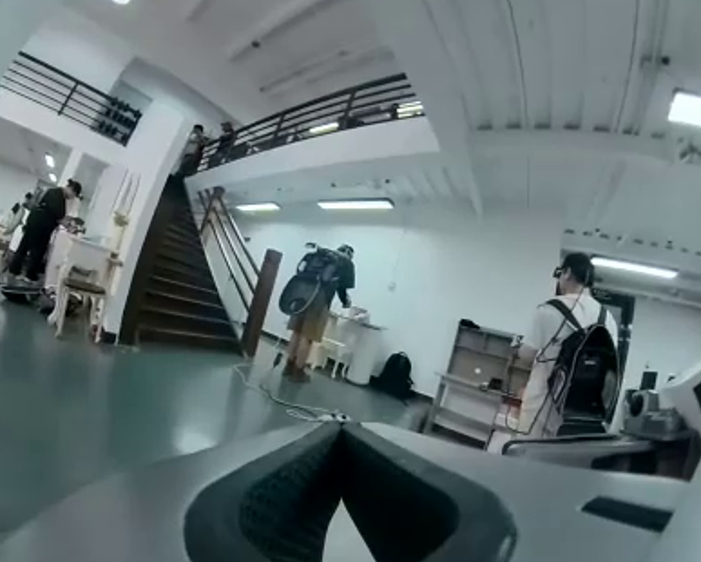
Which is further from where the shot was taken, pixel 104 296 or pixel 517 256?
pixel 517 256

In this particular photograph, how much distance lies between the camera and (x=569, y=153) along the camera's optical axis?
1749mm

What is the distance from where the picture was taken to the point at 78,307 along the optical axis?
2.17m

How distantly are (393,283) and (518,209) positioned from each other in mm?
1821

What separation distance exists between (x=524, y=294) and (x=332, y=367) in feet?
8.08

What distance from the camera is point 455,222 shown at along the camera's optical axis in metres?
3.39

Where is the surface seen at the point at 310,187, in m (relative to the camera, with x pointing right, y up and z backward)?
(-0.601, 1.441, -4.059)

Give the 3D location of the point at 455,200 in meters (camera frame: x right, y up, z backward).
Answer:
(1.391, 1.069, -3.458)

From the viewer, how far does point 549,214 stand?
282.9 centimetres

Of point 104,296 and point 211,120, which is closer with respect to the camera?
point 104,296

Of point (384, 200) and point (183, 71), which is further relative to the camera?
point (183, 71)

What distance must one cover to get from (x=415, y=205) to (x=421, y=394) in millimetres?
2490

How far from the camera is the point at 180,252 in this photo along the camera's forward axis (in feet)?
10.93

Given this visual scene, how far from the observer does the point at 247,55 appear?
5.11 m

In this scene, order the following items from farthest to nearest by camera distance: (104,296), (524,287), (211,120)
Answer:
(211,120), (524,287), (104,296)

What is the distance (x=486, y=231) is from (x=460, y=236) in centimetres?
31.6

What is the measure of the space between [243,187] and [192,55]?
391.7cm

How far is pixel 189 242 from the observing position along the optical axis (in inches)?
145.31

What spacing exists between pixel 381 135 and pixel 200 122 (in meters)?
5.27

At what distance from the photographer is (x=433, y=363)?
3.06 m

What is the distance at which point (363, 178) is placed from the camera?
3.17 metres

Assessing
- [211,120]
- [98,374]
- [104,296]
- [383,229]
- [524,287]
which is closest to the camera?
[98,374]

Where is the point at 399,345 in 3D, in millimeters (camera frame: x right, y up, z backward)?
(611, -795, -3311)
